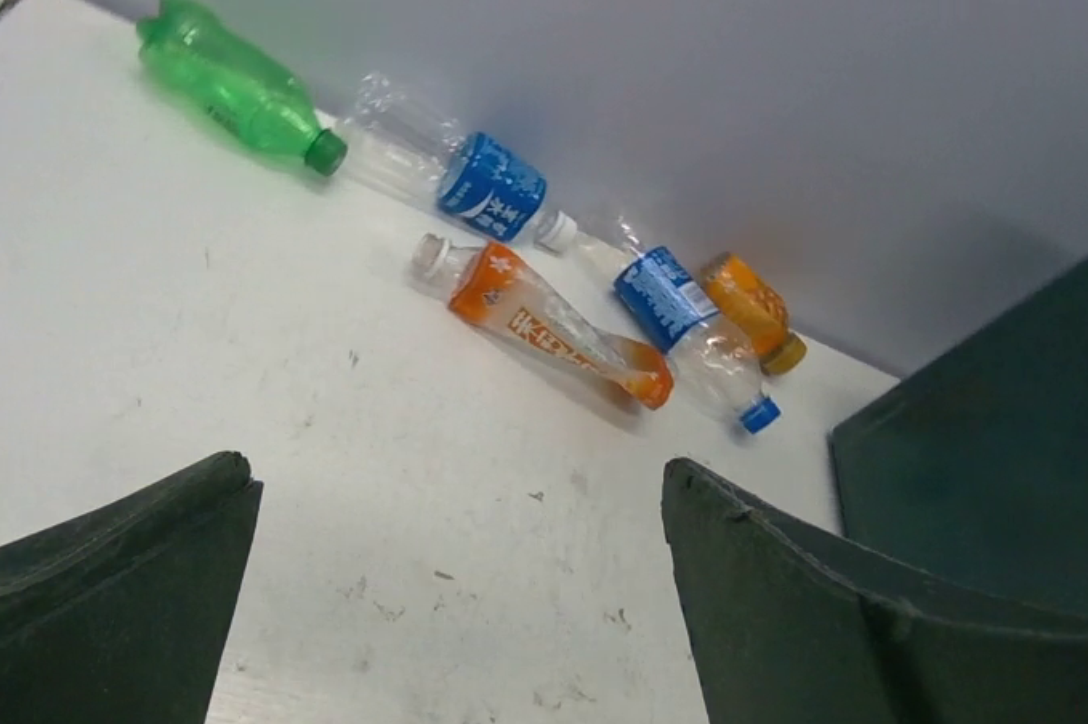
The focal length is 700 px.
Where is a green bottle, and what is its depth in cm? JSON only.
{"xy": [201, 60], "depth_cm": 47.8}
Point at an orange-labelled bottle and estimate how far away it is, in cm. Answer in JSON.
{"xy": [749, 301], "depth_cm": 59.8}
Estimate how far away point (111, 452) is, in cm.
37.0
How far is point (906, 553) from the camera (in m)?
0.508
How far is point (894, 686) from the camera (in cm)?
6.4
